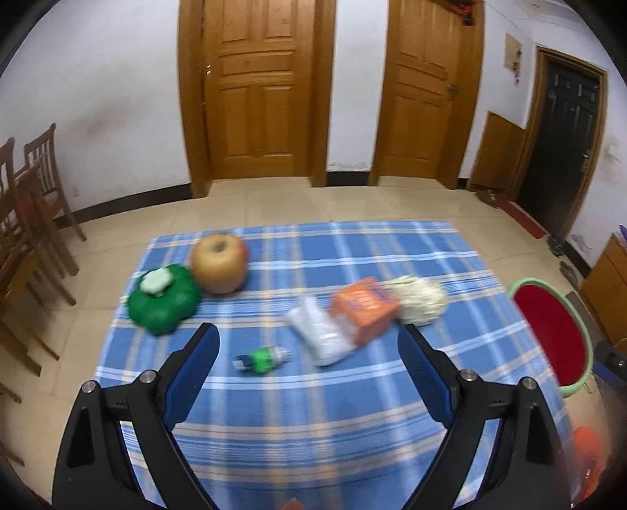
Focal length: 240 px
Question: In this picture, how far from the camera is pixel 360,402, in metres? Roughly is fine. Return JSON.
Answer: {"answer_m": 0.2}

Question: In this picture, how far from the camera is pixel 390,176, in metres? Roughly is fine. Return JSON.
Answer: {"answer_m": 2.0}

Question: In this picture, how far from the camera is pixel 142,168, in metres? Roughly is fine. Return JSON.
Answer: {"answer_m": 1.3}

Question: In this picture, how far from the camera is pixel 136,206, in metres? Roughly is fine. Return JSON.
Answer: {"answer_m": 1.5}

Question: In this picture, how far from the camera is pixel 176,187, in metres? Roughly is fine. Return JSON.
Answer: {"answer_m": 1.5}

Question: In this picture, how far from the camera is pixel 486,183, in metres? Roughly is fine. Return JSON.
Answer: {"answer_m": 2.0}

Question: 0.5 metres: is pixel 213,308 farther than that from the camera? Return JSON.
Answer: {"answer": false}

